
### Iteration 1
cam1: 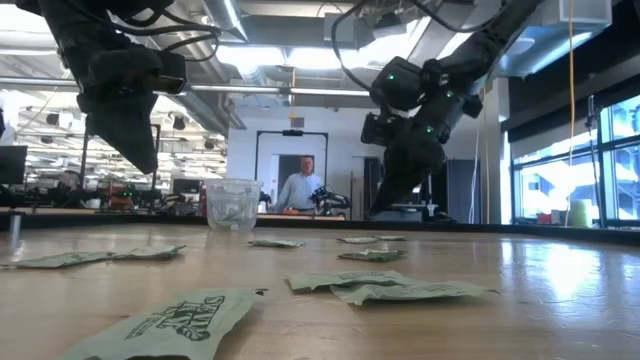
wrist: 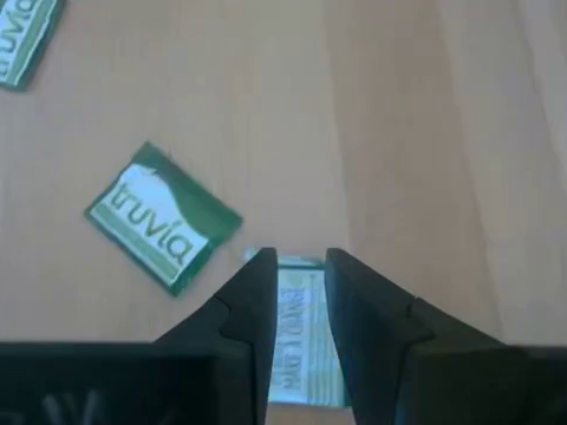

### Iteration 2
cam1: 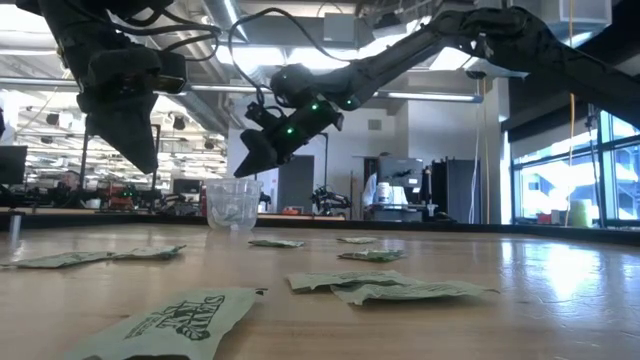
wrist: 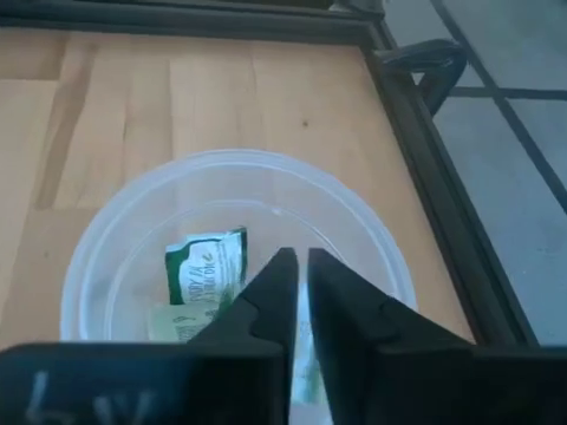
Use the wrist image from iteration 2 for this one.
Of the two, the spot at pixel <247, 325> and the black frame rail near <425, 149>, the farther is the black frame rail near <425, 149>.
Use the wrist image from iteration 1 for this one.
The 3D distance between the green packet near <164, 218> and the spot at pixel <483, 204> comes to 5 inches.
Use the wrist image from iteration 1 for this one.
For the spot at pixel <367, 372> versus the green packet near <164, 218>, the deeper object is the green packet near <164, 218>.
